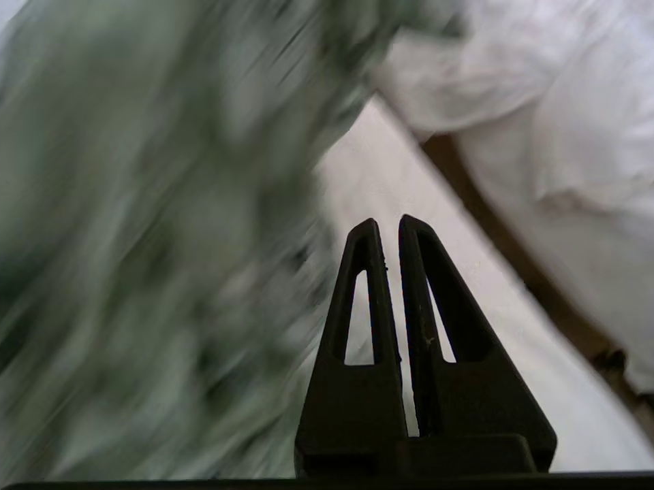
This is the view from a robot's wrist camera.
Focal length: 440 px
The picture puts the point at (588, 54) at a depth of 92.0 cm.
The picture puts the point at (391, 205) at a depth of 49.1 cm.
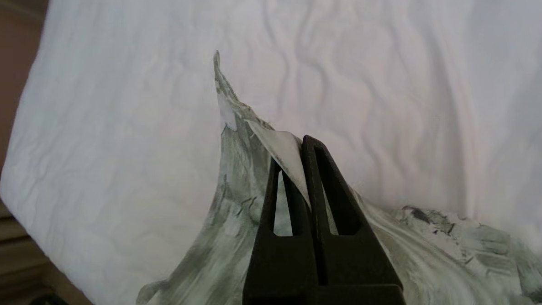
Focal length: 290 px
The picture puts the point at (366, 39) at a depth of 34.1 cm.
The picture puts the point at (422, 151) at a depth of 29.3 cm.
